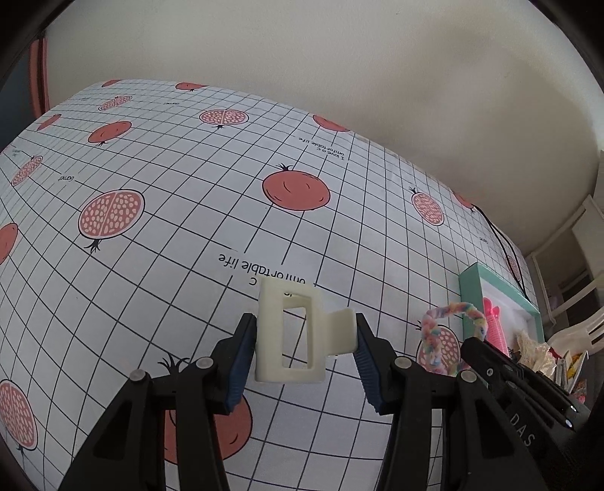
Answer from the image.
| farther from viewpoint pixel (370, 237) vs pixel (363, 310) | pixel (370, 237) |
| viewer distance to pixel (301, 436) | 0.112 m |
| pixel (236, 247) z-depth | 0.171 m |
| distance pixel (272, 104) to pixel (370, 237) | 0.296 m |
